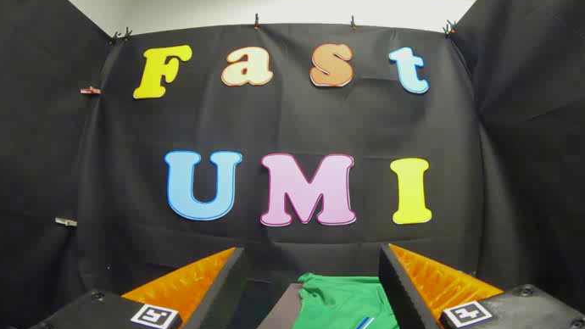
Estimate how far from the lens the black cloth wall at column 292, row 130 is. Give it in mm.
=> 1086 mm.
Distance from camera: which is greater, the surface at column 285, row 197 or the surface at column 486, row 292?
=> The surface at column 285, row 197.
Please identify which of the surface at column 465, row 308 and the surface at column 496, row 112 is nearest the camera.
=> The surface at column 465, row 308.
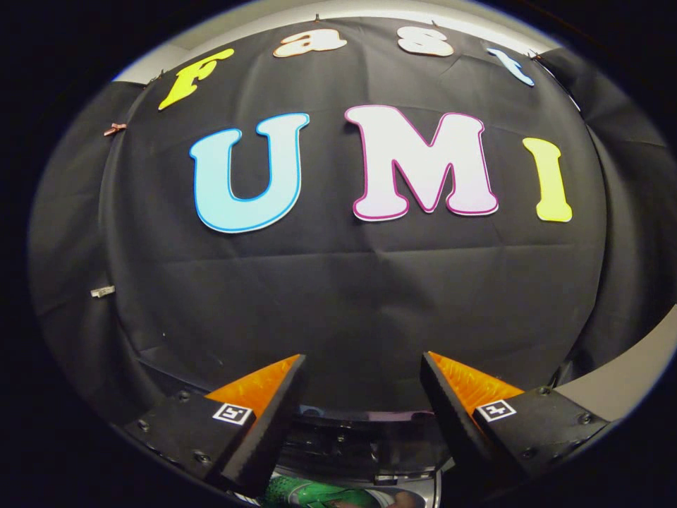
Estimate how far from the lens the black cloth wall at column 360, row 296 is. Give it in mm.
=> 501 mm.
